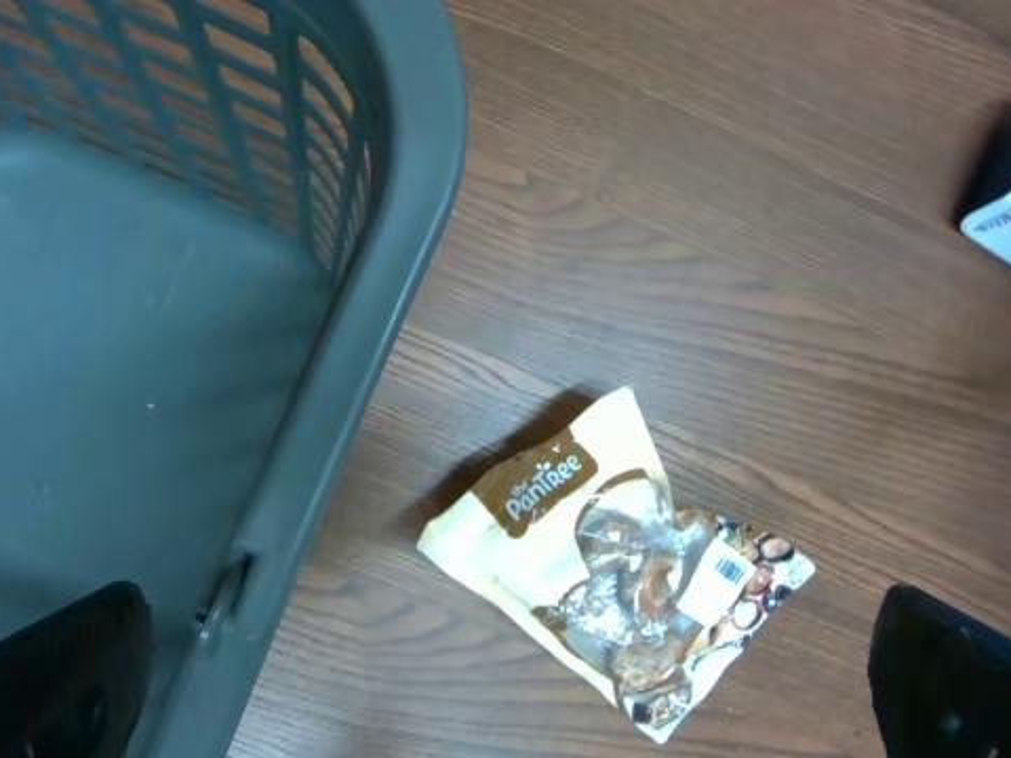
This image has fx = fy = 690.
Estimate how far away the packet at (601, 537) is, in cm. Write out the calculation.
Actual size: about 19.4 cm
Endpoints: (514, 460), (736, 657)
Size in pixels = sqrt((736 - 514)^2 + (657 - 460)^2) = 297 px
Depth = focal length * actual size / size in pixels = 690 * 19.4 / 297 = 45.1 cm
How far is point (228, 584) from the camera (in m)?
0.147
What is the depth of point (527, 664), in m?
0.433
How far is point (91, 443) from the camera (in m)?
0.389
